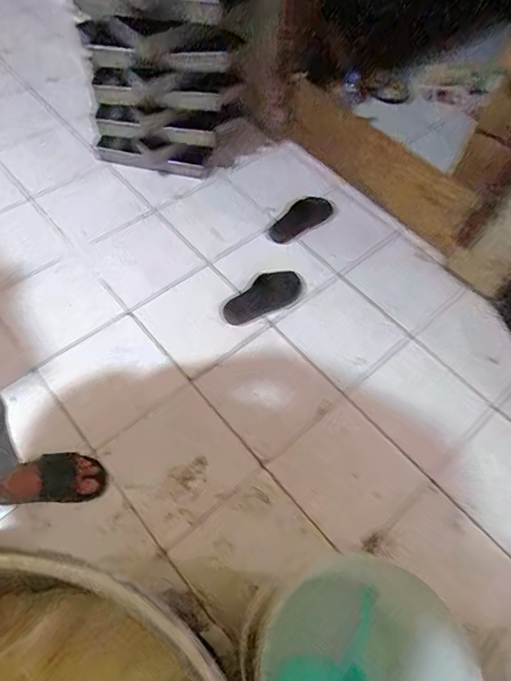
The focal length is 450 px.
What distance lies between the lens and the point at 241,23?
125.6cm

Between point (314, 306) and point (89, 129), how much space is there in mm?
1126

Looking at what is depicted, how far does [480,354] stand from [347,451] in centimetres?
45.2

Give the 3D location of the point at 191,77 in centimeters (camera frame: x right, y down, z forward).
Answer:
(-24.0, -98.4, 168.1)

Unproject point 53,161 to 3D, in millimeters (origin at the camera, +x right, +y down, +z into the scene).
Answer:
(-799, -708, 1776)

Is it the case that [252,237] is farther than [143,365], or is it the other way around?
[252,237]

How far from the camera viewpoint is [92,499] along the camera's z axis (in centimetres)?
104.3

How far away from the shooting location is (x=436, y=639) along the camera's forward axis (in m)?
0.81

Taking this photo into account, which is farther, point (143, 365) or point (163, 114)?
point (163, 114)

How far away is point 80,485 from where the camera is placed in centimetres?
105.8

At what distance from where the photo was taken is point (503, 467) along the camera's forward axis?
114.9 cm

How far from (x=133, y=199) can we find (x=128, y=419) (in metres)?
0.89

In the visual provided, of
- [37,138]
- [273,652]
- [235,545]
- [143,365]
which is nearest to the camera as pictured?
[273,652]

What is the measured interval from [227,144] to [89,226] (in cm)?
58.5

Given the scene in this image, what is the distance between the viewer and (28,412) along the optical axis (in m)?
1.15

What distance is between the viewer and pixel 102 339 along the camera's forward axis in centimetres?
133.8

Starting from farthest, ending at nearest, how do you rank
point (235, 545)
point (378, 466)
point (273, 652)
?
point (378, 466) > point (235, 545) > point (273, 652)

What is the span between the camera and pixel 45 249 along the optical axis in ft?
5.11

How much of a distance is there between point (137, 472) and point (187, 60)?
120.7 centimetres

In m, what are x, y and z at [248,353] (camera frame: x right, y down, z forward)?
(-0.022, 0.038, 1.344)

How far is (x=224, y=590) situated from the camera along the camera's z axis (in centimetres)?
96.6

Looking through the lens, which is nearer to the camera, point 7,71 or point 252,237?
point 252,237

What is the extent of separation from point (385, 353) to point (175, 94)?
47.48 inches
